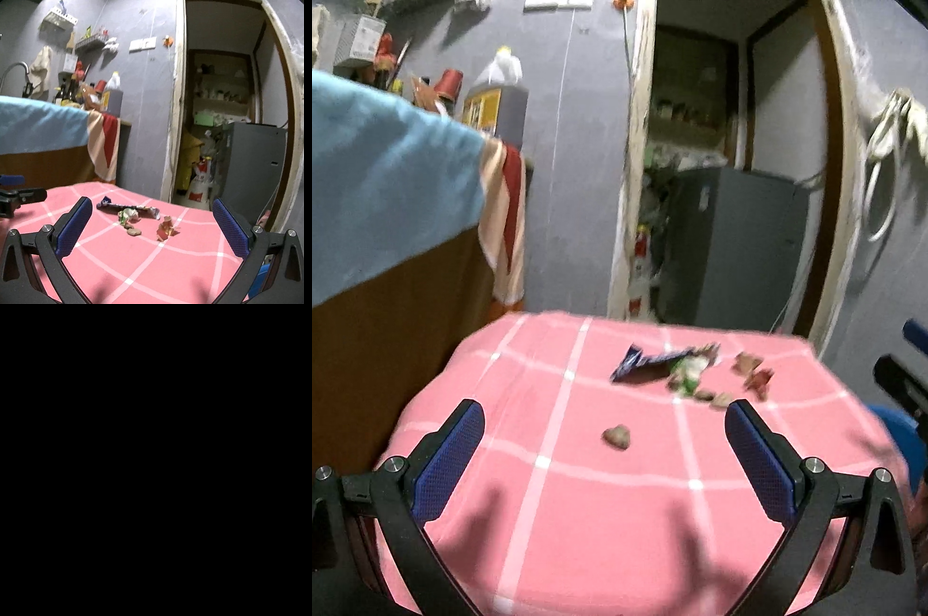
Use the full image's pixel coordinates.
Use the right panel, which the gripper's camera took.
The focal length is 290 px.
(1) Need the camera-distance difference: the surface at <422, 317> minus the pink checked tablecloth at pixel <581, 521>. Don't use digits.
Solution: nine centimetres
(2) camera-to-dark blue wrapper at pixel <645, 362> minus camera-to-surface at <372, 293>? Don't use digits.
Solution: thirteen centimetres
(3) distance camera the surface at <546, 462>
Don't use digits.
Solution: seventeen centimetres
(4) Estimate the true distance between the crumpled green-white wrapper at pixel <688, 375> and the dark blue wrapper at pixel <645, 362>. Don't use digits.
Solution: four centimetres
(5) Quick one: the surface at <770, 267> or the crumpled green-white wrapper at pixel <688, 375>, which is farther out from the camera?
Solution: the surface at <770, 267>
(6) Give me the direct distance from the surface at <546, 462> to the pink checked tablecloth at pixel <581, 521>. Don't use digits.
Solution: five centimetres
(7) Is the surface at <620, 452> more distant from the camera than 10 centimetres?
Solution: yes
